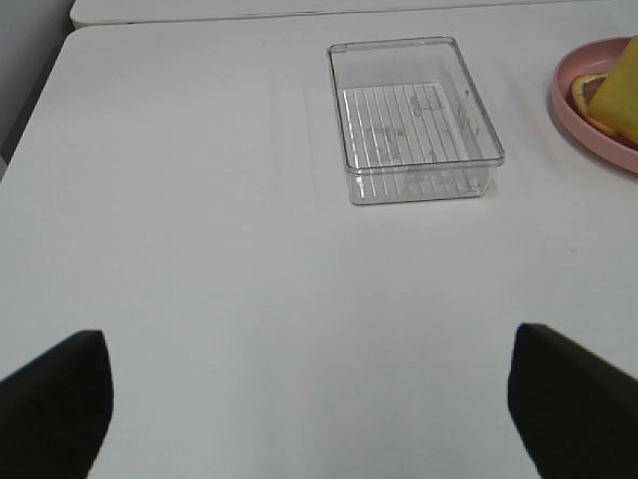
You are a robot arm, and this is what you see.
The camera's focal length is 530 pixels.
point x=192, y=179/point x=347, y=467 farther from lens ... point x=192, y=179
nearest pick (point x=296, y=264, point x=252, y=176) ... point x=296, y=264
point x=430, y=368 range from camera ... 38.1cm
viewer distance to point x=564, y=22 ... 66.4cm
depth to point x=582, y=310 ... 41.0cm
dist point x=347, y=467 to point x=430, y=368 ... 8.9cm
